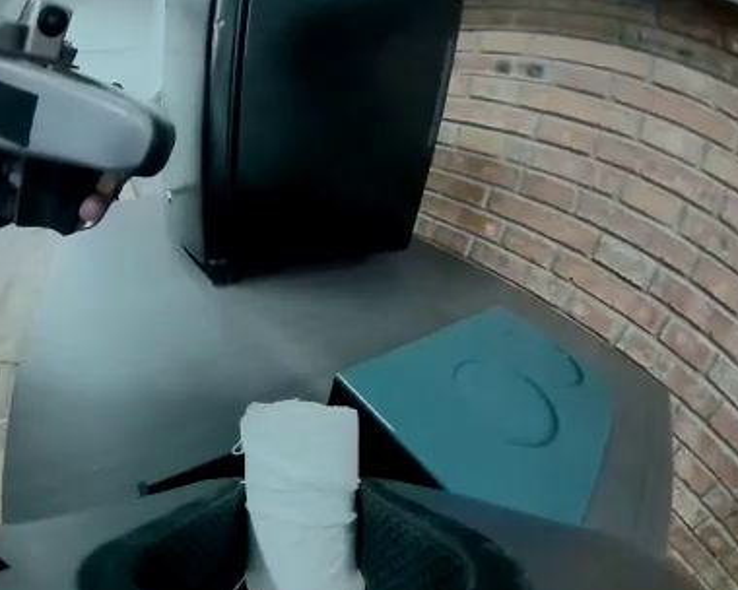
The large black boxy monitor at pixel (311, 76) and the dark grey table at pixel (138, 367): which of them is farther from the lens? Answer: large black boxy monitor
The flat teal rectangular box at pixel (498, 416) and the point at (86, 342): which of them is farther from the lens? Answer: point at (86, 342)
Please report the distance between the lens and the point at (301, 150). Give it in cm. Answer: 34.9
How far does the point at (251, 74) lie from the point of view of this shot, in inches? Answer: 10.5
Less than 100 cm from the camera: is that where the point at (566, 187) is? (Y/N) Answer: Y
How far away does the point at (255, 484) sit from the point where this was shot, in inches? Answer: 3.2
